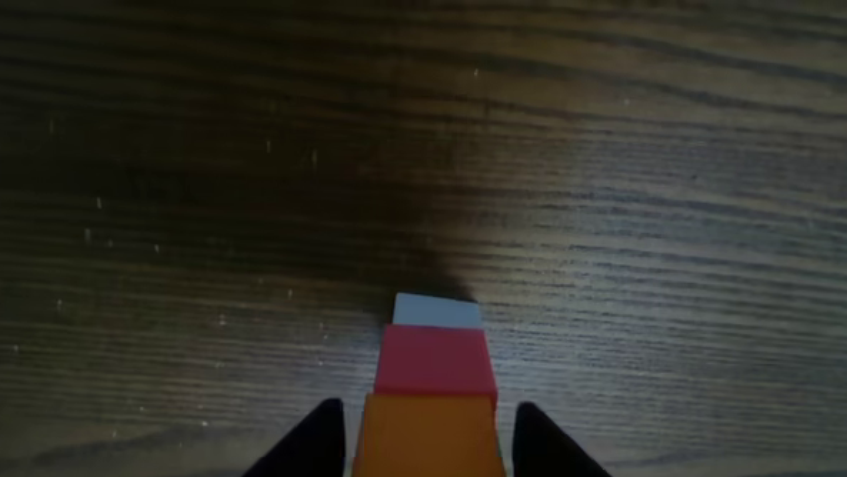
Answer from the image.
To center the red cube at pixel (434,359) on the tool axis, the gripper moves 0.2 centimetres right and 0.8 centimetres up.
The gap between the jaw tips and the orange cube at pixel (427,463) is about 2.1 centimetres.
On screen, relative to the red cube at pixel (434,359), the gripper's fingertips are lower.
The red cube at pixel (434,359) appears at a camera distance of 10.4 centimetres.
